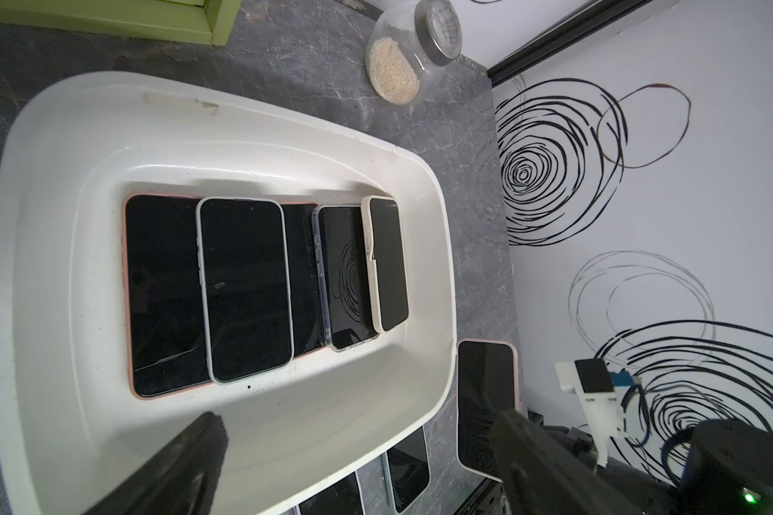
How far forward until the jaws are level with the phone at [241, 234]? Use cm.
=> That'd be 17.2 centimetres.
For alignment with the phone at [241, 234], would you move the gripper left or right?
=> From what I can see, left.
